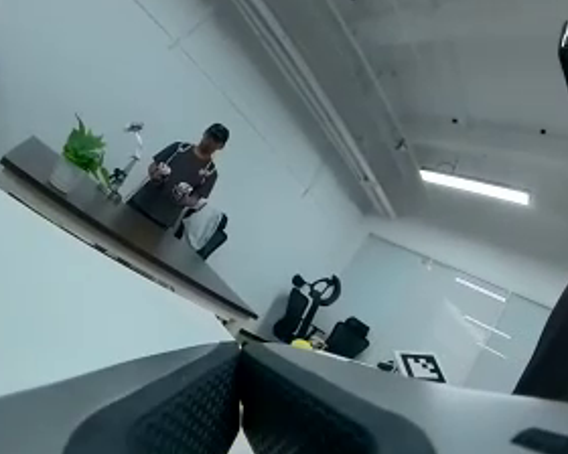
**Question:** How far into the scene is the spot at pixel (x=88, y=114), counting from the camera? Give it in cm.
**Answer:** ~229.0 cm

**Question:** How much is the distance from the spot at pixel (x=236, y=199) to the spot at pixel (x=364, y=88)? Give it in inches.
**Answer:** ~81.1 in

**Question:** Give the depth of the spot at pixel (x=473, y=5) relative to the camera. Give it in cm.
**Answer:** ~226.3 cm

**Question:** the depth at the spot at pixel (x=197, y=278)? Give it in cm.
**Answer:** ~123.6 cm

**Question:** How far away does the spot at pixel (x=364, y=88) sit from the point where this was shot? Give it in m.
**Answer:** ~3.481 m

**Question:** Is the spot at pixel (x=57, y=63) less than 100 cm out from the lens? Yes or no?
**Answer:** no

